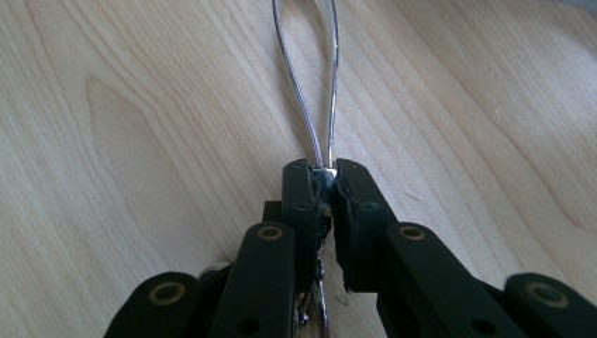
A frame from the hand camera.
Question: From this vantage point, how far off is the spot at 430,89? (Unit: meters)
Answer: 0.119 m.

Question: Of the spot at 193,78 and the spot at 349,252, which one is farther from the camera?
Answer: The spot at 193,78.

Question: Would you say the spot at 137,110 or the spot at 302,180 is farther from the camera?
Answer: The spot at 137,110.

